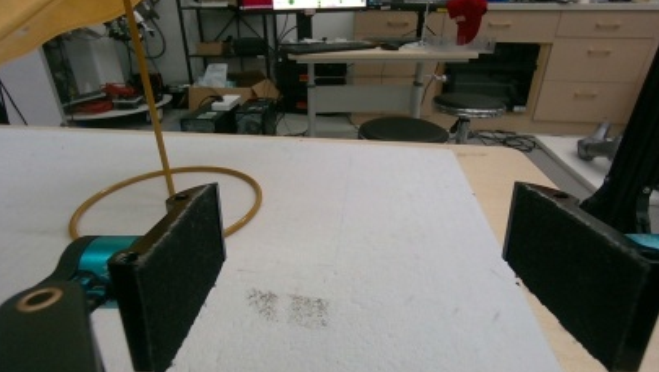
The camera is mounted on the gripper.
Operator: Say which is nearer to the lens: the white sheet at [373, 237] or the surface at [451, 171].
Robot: white sheet at [373, 237]
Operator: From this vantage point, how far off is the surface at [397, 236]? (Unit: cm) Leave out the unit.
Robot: 27.6
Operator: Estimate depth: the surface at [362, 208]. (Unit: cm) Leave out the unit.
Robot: 31.6
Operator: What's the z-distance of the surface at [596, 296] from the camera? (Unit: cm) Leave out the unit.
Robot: 7.0
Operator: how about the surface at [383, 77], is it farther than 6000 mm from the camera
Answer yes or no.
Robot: No.
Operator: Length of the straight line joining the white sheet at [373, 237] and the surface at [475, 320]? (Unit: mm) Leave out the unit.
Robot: 96
